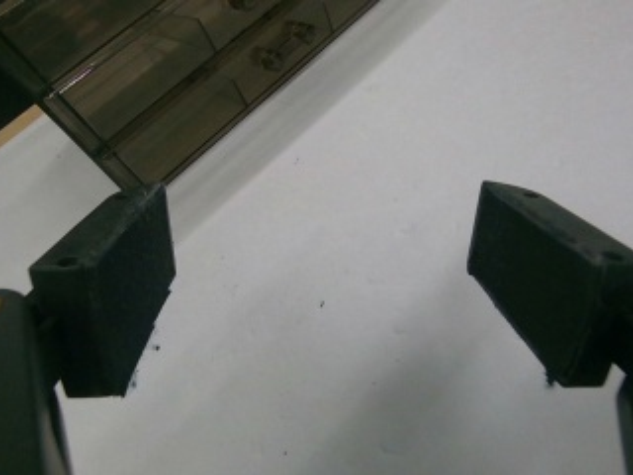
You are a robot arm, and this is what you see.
camera range to point (414, 319) = 5.6 in.
range to point (548, 272) = 3.3 in.
point (414, 319) distance from point (548, 272) = 2.5 in.
